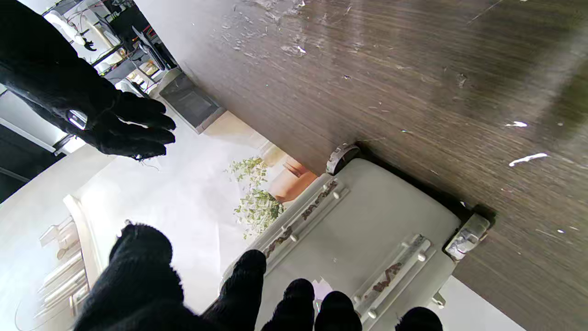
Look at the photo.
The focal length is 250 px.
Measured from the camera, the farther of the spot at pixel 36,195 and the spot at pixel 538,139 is the spot at pixel 36,195.
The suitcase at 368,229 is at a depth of 10 in.
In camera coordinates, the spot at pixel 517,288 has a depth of 12 in.
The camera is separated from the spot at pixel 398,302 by 9 in.
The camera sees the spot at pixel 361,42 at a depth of 8 in.
